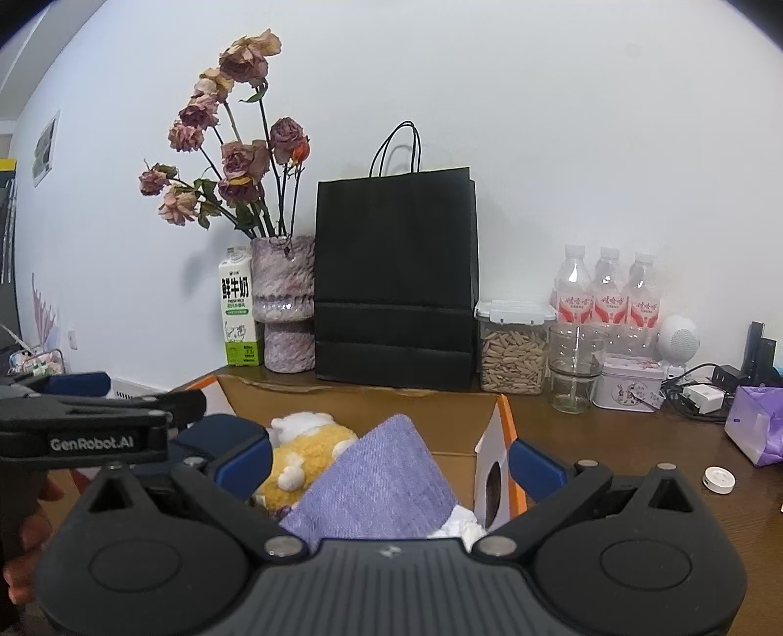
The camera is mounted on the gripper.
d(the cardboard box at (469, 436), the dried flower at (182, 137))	66cm
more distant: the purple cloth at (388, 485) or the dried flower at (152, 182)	the dried flower
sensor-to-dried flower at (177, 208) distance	50cm
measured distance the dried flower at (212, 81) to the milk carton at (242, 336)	49cm
